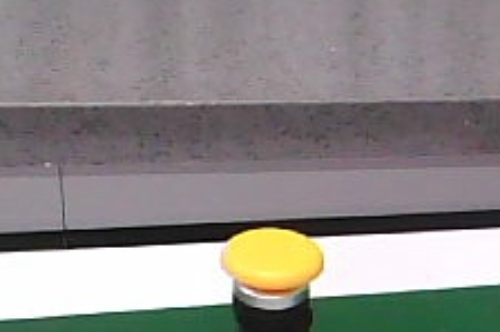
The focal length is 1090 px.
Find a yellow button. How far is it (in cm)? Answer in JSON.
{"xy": [268, 257], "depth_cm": 40.2}
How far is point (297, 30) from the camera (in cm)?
74.3
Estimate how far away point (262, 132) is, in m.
0.645
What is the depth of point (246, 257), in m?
0.400
